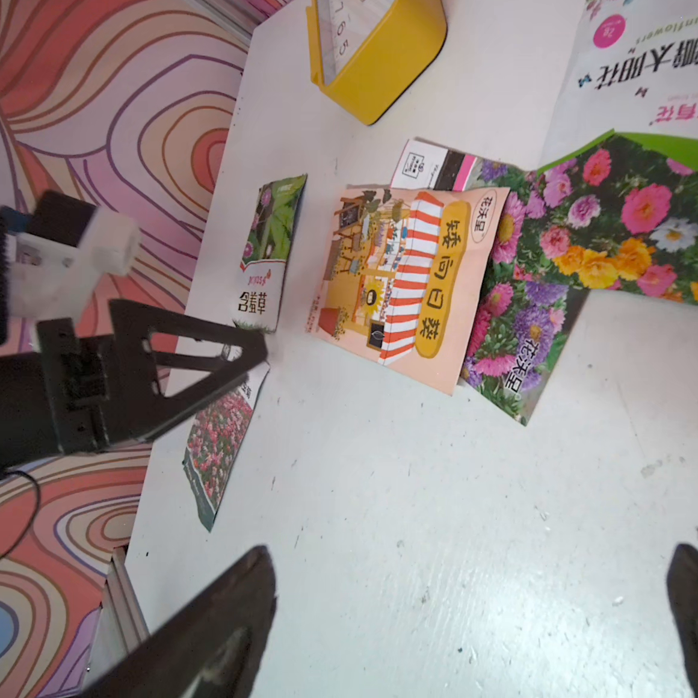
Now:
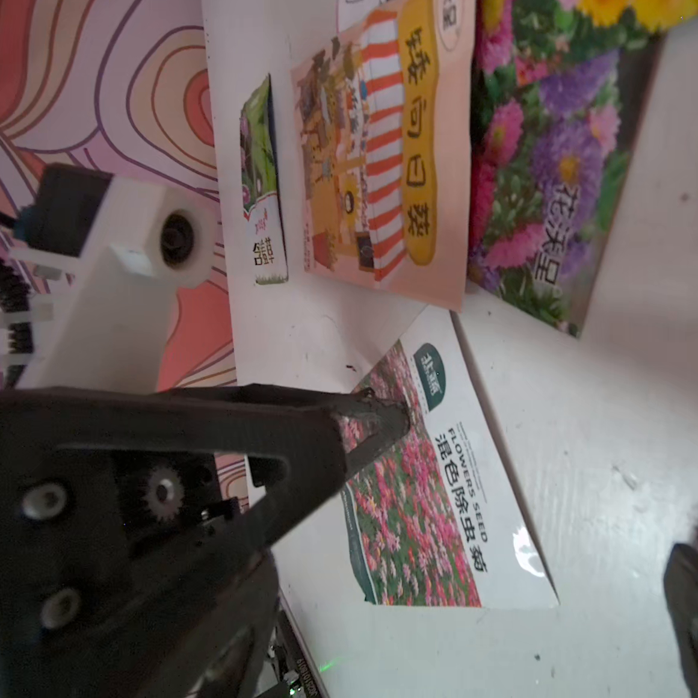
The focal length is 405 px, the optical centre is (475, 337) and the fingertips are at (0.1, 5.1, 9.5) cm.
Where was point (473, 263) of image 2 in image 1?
[465, 366]
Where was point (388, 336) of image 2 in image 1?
[380, 400]
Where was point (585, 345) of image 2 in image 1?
[528, 431]
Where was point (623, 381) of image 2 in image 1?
[547, 455]
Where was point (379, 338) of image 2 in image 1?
[370, 399]
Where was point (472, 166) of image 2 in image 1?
[476, 310]
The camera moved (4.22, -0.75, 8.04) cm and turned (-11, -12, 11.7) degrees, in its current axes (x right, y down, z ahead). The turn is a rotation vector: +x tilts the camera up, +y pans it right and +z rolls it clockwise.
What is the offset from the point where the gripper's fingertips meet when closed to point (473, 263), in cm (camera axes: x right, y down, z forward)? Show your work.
In image 1: (465, 366)
Lens distortion: small
Without the rotation = (465, 366) rotated by (11, 12, -11.7) degrees = (549, 281)
Shift in x = 549 - 473 = 76 px
Pixels from centre = 549 - 475 = 74 px
Depth = (focal length * move right - pixels from centre * move ahead) / shift = (405 * 4.22 - 74 * 8.04) / 76 = (1709.1 - 594.96) / 76 = 1114.14 / 76 = 14.7 cm
Right of the camera ≈ -0.1 cm
Down from the camera ≈ -2.5 cm
From the fingertips = (right, down, depth) - fingertips = (-0.1, -2.5, 14.7) - (0.1, 5.1, 9.5) = (-0.2, -7.6, 5.2) cm
Between the fingers? no
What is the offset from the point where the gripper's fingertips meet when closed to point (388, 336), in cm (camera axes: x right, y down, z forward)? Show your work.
In image 1: (380, 400)
Lens distortion: small
Without the rotation = (380, 400) rotated by (11, 12, -11.7) degrees = (473, 330)
Shift in x = 473 - 388 = 85 px
Pixels from centre = 473 - 475 = -2 px
Depth = (focal length * move right - pixels from centre * move ahead) / shift = (405 * 4.22 - (-2) * 8.04) / 85 = (1709.1 - (-16.08)) / 85 = 1725.18 / 85 = 20.3 cm
Right of the camera = (x - centre x) * depth / focal length = (388 - 475) * 20.3 / 405 = -4.4 cm
Down from the camera = (y - centre y) * depth / focal length = (336 - 337) * 20.3 / 405 = -0.1 cm
From the fingertips = (right, down, depth) - fingertips = (-4.4, -0.1, 20.3) - (0.1, 5.1, 9.5) = (-4.5, -5.2, 10.8) cm
Between the fingers? no
